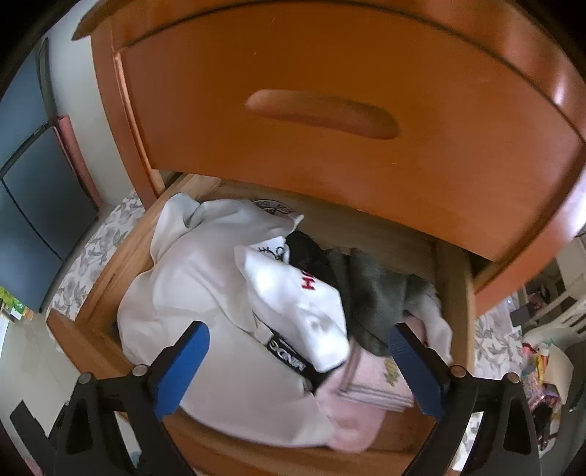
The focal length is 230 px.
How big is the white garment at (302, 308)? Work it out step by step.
Physical size ≈ 11.3 cm
Edge pixels: (234, 247), (349, 350)
Apparent size = √((349 - 234)² + (350 - 247)²) = 154 px
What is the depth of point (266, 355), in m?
0.17
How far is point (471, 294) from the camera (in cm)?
17.4
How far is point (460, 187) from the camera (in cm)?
11.9
